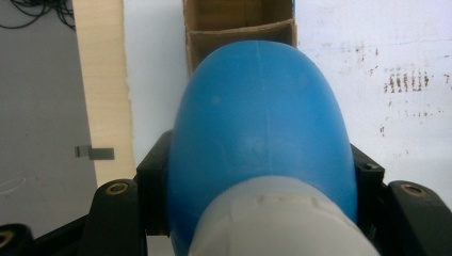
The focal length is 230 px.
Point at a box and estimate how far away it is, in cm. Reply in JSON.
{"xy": [223, 21], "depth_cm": 35.6}
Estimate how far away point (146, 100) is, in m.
0.382
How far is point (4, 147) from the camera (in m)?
1.080
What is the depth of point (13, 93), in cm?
105.0
